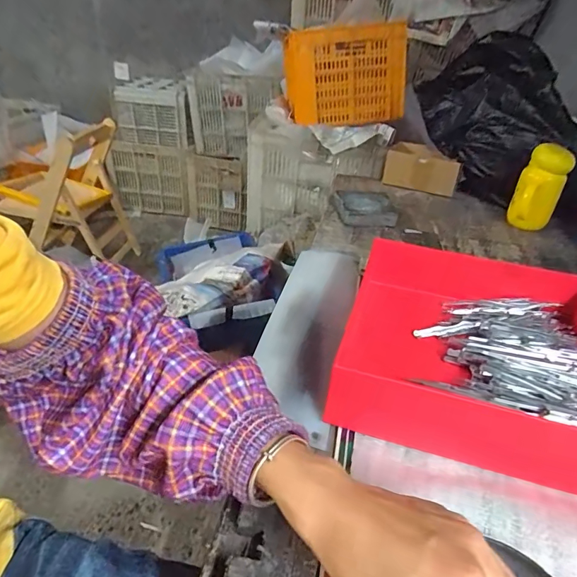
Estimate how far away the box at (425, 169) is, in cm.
91.7
